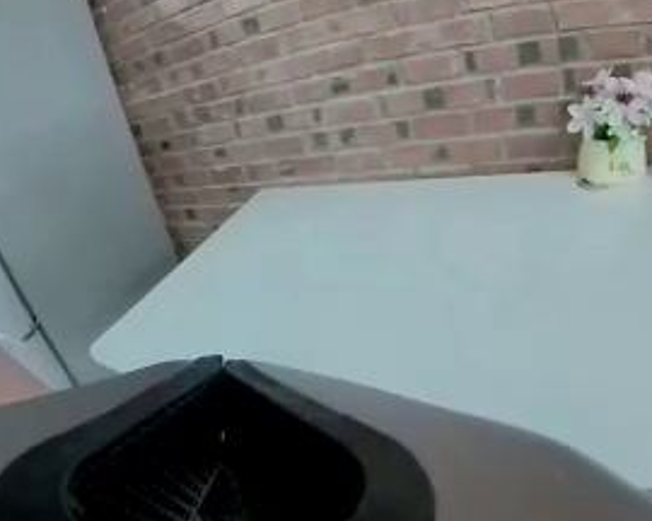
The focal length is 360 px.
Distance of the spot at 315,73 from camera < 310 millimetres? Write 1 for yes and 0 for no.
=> 0
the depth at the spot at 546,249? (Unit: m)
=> 0.546 metres
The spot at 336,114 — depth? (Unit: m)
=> 0.767 metres
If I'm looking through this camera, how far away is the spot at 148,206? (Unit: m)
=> 0.980 metres
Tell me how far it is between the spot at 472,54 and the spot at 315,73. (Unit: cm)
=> 32.1 centimetres
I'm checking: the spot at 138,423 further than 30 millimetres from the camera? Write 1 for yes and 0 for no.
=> 1
